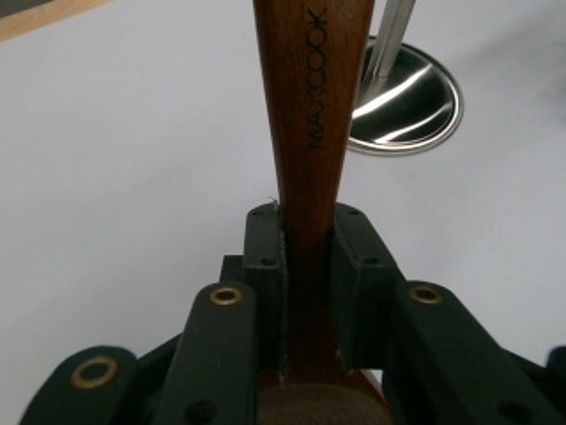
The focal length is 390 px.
Operator: Camera distance of point column 165, row 172, in centimeters? Just the number.
Robot: 27.3
Operator: Point column 423, row 337: less than 14 centimetres from camera? Write 1 for yes and 0 for no.
Robot: 1
Operator: Estimate how far point column 115, row 114 lies from point column 423, row 337 in the physical scene. Answer in centimeters. Just the number.
Robot: 30.2
Operator: For this image, determine the depth of point column 335, row 23. Answer in centimeters. Just the number.
Robot: 6.5
